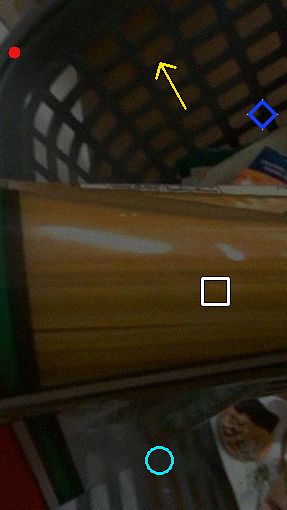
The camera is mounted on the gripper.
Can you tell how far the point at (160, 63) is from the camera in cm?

35.2

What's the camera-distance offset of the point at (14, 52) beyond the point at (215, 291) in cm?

26.1

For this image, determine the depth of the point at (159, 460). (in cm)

24.7

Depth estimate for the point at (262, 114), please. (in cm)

39.3

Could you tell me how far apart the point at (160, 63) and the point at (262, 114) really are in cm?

10.1

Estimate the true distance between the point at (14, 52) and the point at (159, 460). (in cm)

28.3

